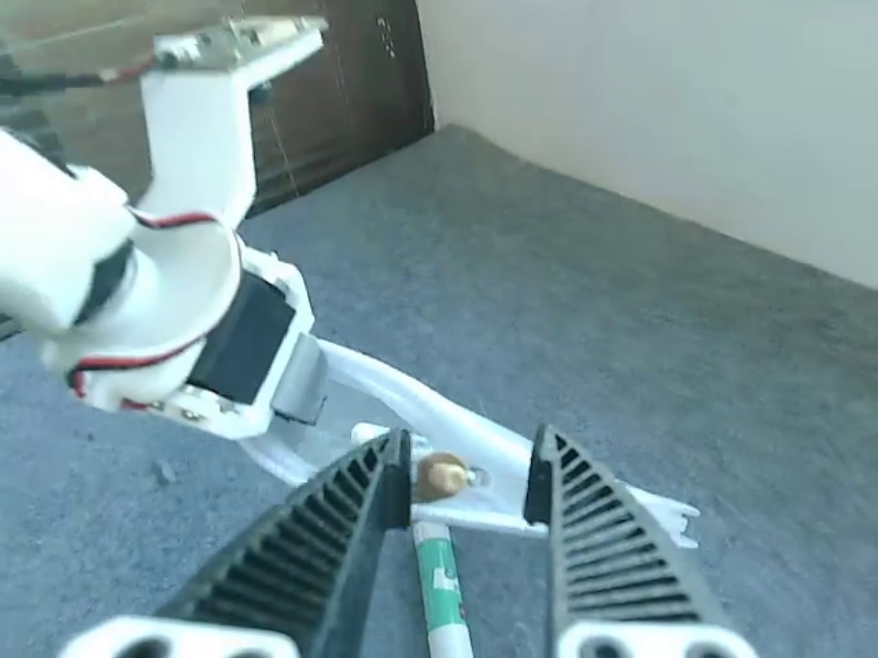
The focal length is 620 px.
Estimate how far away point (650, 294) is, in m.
0.48
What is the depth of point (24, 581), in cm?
37.2
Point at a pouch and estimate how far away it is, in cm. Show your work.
Position in the image: (442, 591)
Edges: (421, 593), (460, 588)
Span in pixels = sqrt((460 - 421)^2 + (593 - 588)^2) = 39 px
Actual span ≈ 2.0 cm
Depth = focal length * actual span / span in pixels = 620 * 2.0 / 39 = 31.8 cm
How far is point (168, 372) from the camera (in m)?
0.14
